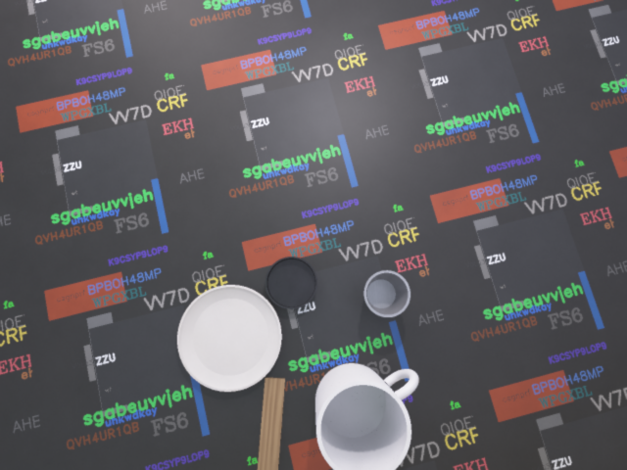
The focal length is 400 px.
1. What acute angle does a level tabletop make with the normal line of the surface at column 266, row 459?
around 90 deg
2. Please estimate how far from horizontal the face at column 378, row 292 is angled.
around 0 deg
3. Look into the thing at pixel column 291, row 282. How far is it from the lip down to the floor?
around 1.0 cm
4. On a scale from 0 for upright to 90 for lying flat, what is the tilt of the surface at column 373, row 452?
around 0 deg
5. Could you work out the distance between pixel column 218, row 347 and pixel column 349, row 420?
around 18.7 cm
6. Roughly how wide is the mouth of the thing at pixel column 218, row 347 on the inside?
around 12.5 cm
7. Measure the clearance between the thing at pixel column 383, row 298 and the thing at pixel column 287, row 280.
around 6.0 cm
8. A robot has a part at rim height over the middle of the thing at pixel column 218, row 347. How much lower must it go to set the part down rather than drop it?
around 0.8 cm
